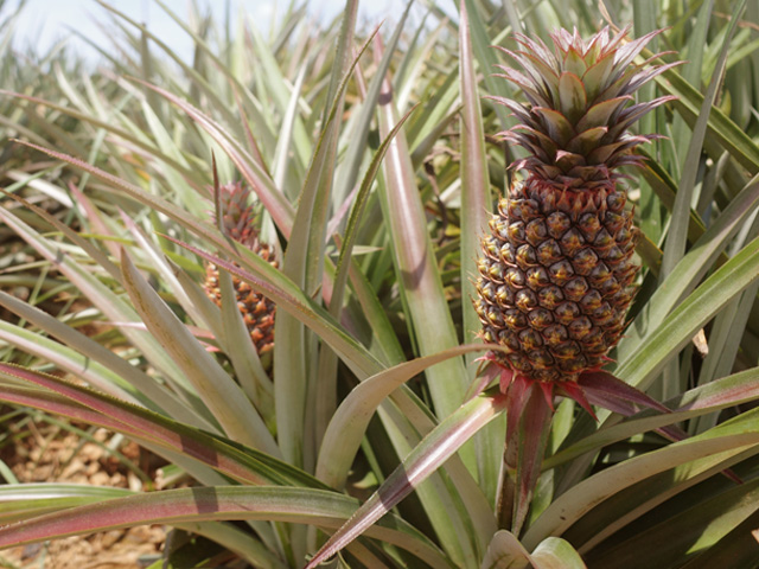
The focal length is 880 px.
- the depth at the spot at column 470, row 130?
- Approximately 91.0 centimetres
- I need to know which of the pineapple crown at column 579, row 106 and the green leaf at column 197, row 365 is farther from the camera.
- The green leaf
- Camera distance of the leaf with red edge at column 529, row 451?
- Approximately 72.1 centimetres
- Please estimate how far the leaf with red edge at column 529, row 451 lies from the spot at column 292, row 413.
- Approximately 28.3 centimetres
